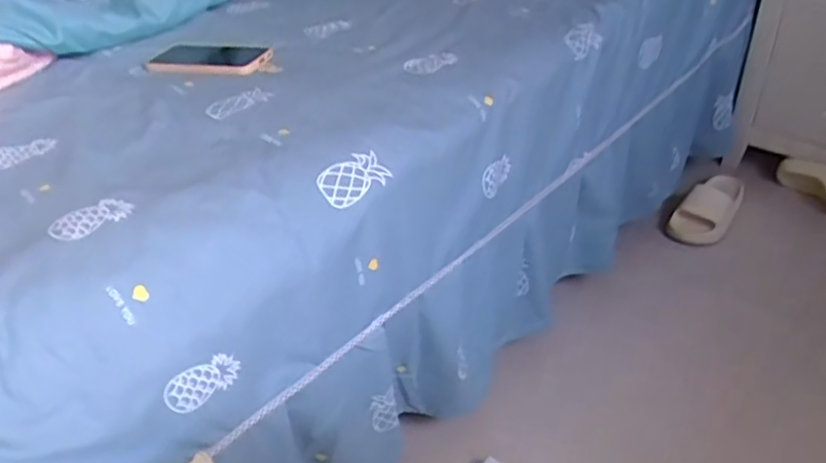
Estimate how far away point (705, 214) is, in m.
1.286
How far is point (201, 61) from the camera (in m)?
0.884
